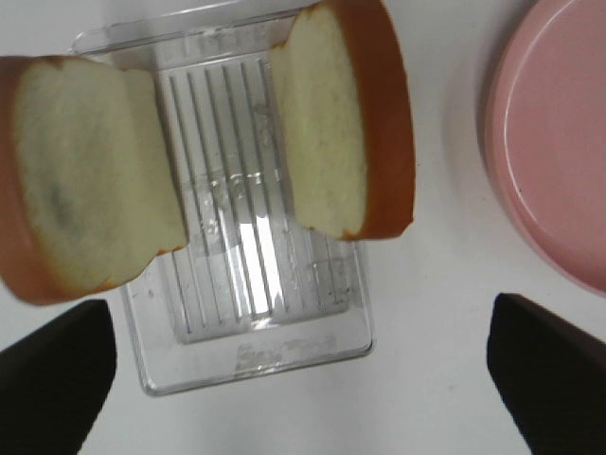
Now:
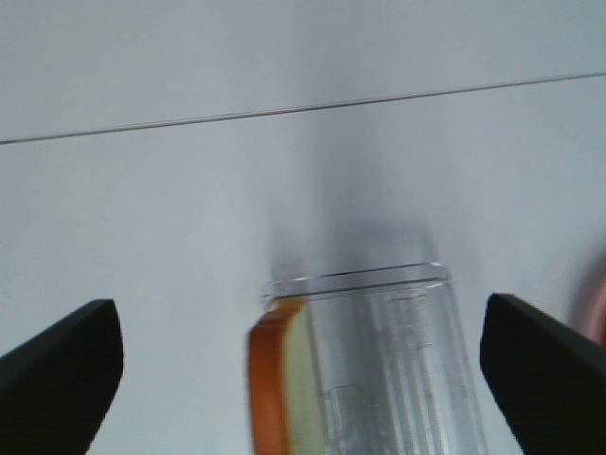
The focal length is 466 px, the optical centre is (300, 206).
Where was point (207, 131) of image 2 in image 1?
out of view
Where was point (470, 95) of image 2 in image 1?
out of view
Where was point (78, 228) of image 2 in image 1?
out of view
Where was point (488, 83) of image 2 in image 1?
out of view
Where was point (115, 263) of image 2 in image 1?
out of view
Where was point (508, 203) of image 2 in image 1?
out of view
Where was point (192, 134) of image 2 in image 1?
out of view
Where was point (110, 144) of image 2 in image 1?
out of view
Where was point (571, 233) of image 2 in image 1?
out of view
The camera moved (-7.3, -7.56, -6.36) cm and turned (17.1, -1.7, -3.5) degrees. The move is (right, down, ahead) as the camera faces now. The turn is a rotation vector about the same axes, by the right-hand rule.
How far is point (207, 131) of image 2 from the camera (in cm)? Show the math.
Match in image 1: out of view, so can't triangulate
Estimated depth ≈ 40.7 cm
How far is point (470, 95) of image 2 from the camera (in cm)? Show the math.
Match in image 1: out of view, so can't triangulate
Estimated depth ≈ 40.5 cm
